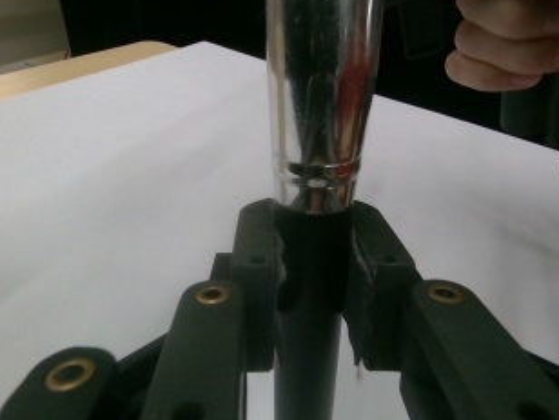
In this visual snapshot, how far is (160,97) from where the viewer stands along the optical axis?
40.4cm

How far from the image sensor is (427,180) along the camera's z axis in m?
0.354

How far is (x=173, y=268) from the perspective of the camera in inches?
8.88

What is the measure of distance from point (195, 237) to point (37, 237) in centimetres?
9.2

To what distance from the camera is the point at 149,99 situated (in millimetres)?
397

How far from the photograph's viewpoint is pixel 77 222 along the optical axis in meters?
0.241

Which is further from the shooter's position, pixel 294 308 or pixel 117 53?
pixel 117 53

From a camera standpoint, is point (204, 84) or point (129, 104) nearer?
point (129, 104)

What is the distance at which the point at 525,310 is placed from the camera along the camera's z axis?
0.247 m

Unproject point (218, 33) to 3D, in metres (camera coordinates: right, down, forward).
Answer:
(-0.184, -0.531, 1.175)

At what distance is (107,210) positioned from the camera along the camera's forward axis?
25.6 cm

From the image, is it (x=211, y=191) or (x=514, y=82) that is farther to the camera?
(x=211, y=191)

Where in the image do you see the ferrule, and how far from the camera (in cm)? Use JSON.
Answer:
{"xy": [323, 99], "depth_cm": 6.1}

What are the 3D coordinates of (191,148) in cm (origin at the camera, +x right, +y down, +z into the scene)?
(-7.5, -5.3, 33.4)

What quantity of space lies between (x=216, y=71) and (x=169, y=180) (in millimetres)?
246

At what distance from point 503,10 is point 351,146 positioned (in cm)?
13.3

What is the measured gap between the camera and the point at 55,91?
37.7cm

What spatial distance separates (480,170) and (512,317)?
18.9 centimetres
